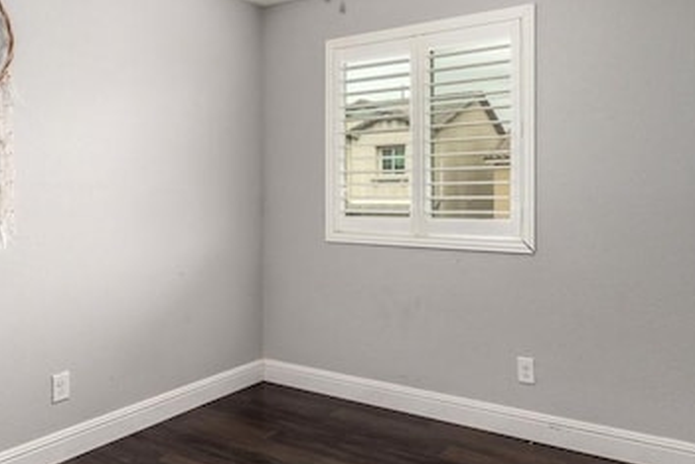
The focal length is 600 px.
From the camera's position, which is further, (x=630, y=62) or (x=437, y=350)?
(x=437, y=350)

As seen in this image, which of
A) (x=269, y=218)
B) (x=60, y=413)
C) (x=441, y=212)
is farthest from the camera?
(x=269, y=218)

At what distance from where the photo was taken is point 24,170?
8.10 feet

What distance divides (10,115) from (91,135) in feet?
1.33

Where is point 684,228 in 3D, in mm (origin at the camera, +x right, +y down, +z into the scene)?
(1413, -24, 2631)

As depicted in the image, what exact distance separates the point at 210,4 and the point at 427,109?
1.40 metres

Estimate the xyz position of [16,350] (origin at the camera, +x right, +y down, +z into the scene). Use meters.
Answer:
(-1.40, 0.50, 2.49)

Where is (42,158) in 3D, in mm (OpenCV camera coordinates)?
(-1336, -321, 2541)

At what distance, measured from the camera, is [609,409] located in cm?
284

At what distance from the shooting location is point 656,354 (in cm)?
272

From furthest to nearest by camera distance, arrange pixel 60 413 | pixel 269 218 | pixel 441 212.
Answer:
pixel 269 218
pixel 441 212
pixel 60 413

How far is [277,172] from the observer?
3.77m

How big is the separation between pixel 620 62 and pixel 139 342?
8.72ft

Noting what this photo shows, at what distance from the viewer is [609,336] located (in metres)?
2.82

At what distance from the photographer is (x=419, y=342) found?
3314 millimetres

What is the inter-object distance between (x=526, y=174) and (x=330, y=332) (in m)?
1.46

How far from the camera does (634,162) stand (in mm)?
2714

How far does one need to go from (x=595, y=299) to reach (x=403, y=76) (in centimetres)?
148

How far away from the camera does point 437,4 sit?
124 inches

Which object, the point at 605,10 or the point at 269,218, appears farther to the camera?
the point at 269,218

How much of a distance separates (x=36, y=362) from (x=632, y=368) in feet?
8.57

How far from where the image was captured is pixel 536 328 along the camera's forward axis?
118 inches

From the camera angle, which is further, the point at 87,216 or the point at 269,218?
the point at 269,218
